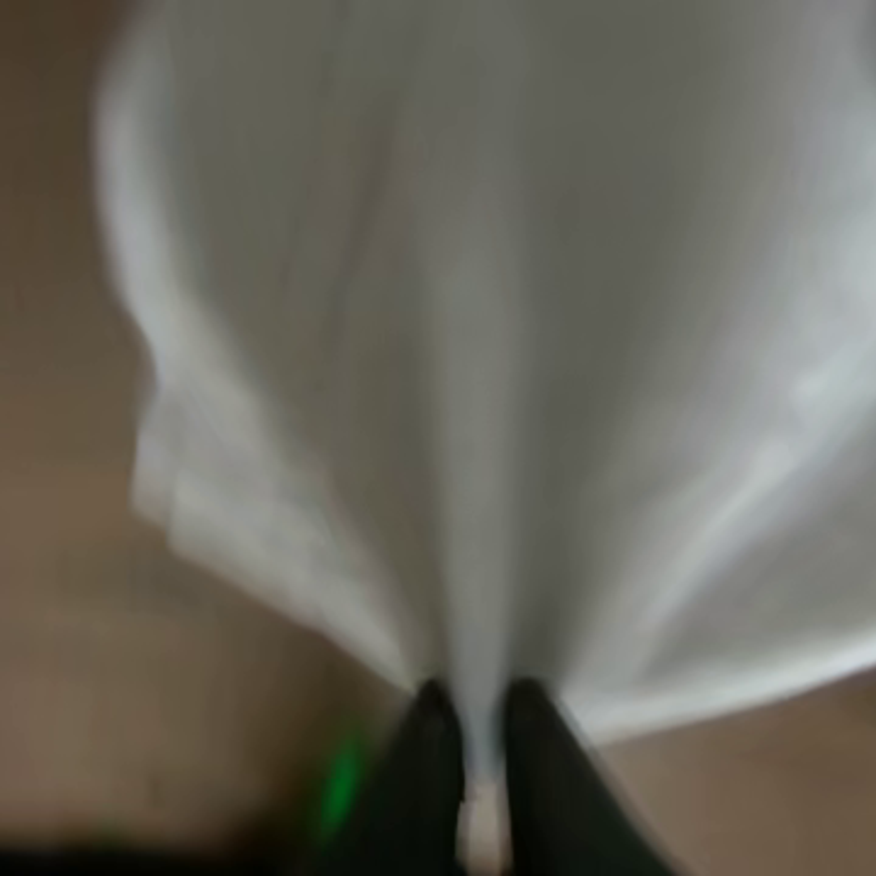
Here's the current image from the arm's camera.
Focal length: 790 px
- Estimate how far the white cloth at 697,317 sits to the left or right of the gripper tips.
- 4 centimetres right
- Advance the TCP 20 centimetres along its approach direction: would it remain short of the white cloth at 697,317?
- no
